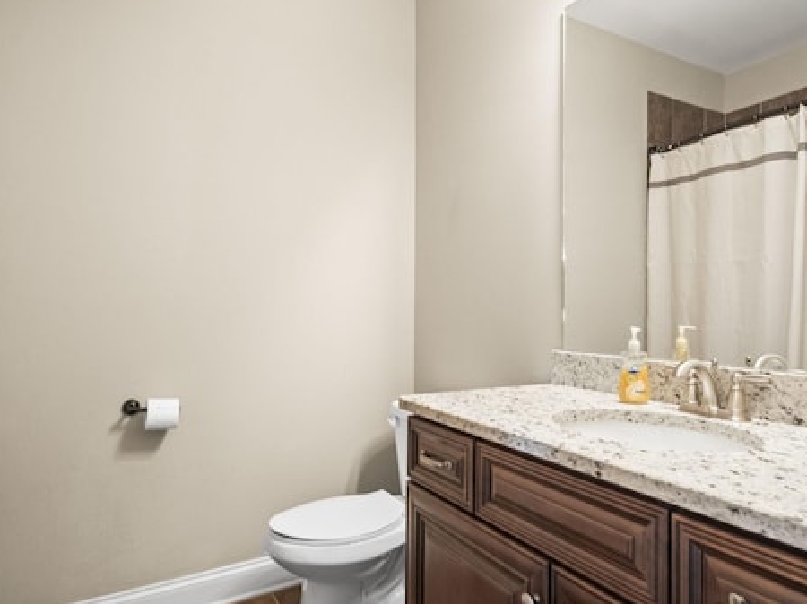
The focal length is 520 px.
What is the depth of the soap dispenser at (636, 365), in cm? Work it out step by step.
Edges: (634, 326), (634, 404)
True span ~ 20.5 cm
Span in pixels = 404 - 326 = 78 px
Depth = focal length * true span / span in pixels = 520 * 20.5 / 78 = 136.7 cm
